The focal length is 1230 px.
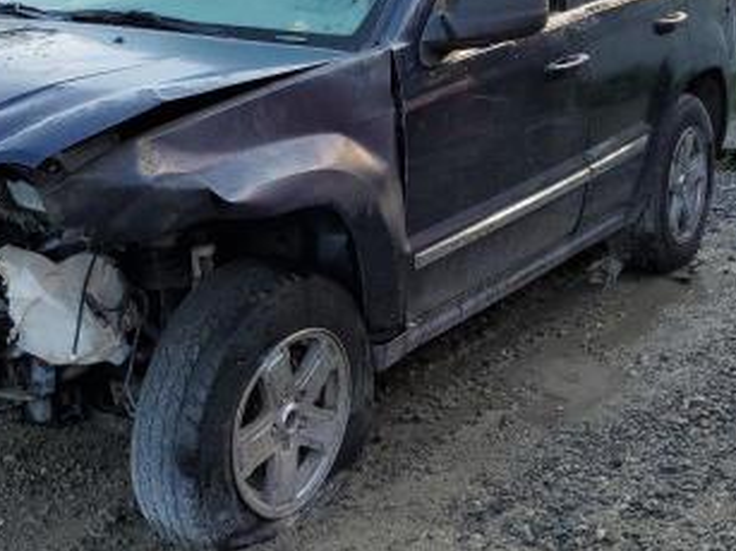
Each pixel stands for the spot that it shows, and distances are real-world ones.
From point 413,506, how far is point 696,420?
1165mm

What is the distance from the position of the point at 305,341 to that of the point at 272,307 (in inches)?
9.2

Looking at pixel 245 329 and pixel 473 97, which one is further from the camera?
pixel 473 97

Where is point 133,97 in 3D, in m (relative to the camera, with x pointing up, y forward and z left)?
(0.43, 2.89, 0.56)

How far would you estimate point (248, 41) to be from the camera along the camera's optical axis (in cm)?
359

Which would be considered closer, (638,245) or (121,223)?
(121,223)

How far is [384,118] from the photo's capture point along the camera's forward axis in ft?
11.4

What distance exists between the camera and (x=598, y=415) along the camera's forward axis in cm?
436

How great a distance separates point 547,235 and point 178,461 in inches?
76.0

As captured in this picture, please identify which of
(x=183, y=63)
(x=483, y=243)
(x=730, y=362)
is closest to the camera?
(x=183, y=63)

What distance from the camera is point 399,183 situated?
357 centimetres

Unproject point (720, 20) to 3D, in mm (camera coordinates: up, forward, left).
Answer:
(1168, 5752, -1597)

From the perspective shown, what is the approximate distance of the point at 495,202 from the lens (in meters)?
4.08

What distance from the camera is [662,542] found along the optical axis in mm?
3517

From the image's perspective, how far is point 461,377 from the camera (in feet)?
15.2

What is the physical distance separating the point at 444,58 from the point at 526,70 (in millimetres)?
525

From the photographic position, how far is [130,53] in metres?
3.42

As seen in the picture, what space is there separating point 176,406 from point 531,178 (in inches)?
68.8

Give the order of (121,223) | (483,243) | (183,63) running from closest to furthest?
(121,223), (183,63), (483,243)

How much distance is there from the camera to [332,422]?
356 centimetres

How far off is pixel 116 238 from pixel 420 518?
1381 mm

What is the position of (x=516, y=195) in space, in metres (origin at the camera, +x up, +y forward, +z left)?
(0.27, 4.20, -0.50)
